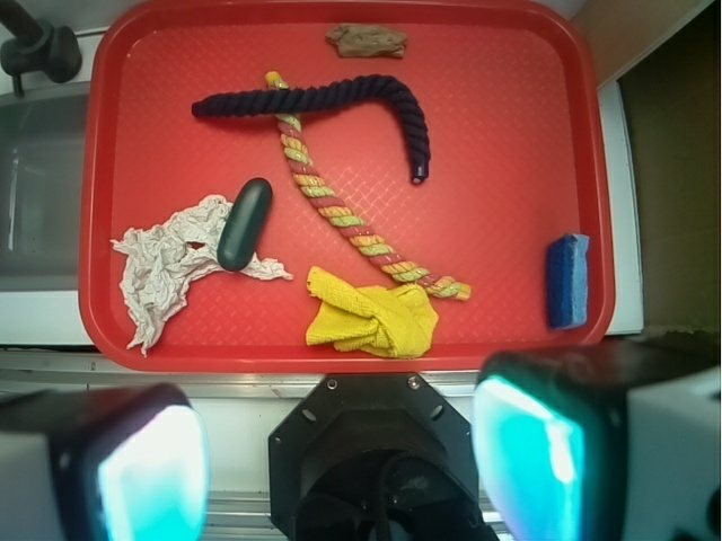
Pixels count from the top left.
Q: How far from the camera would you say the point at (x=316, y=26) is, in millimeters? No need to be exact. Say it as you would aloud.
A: two hundred ninety-one millimetres
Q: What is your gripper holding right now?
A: Nothing, it's empty.
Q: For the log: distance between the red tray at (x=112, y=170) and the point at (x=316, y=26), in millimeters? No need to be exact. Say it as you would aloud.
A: one hundred ninety-nine millimetres
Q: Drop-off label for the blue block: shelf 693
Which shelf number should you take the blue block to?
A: Shelf 693.
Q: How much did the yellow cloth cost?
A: I can't tell from a photo.
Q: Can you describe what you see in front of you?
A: A red tray holds two twisted ropes, a dark green cucumber-like object, a crumpled white paper or cloth, a yellow cloth, a blue sponge-like block and a crumpled brown scrap, with my gripper at the bottom of the view.
